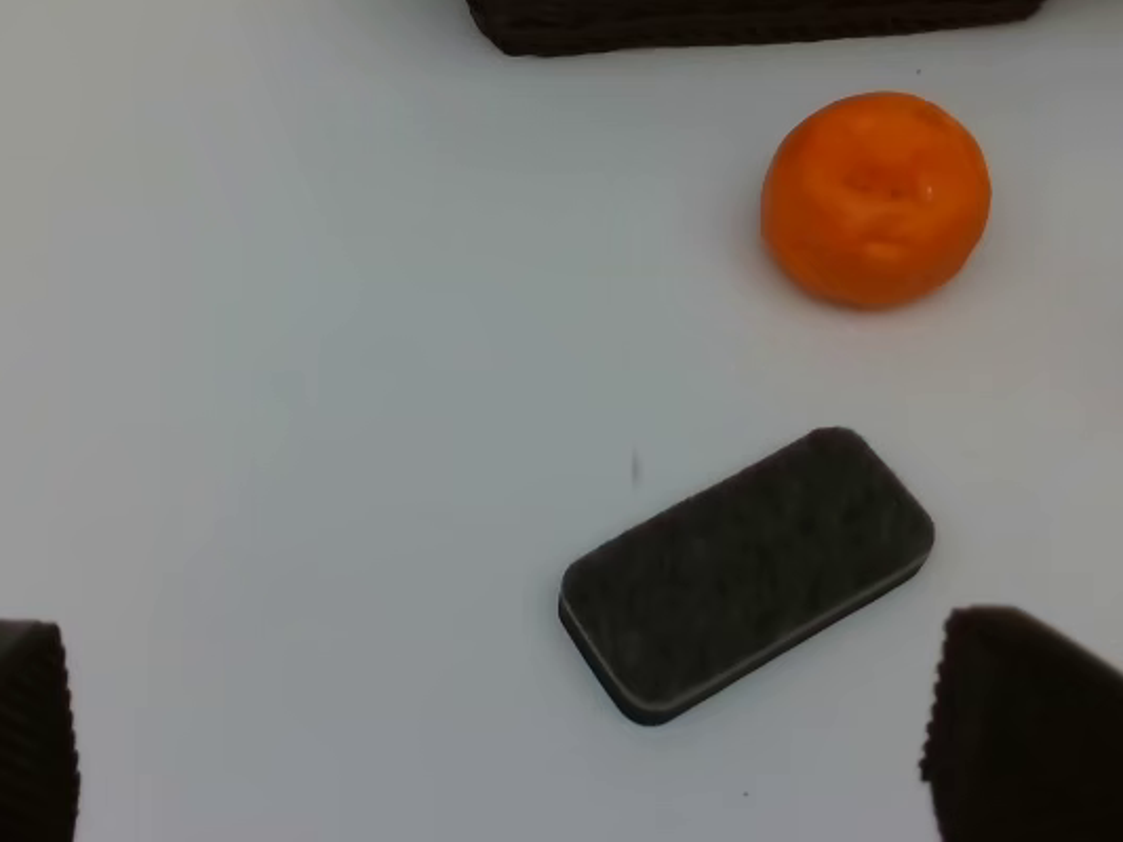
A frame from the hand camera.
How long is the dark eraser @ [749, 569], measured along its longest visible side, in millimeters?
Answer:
114 millimeters
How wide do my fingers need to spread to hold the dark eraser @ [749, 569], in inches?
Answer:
2.1 inches
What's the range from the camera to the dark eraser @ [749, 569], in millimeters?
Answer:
379 millimeters
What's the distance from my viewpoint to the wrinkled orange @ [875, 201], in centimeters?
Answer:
42.0 centimeters
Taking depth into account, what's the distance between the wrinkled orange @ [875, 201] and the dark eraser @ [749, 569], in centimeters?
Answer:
13.1 centimeters
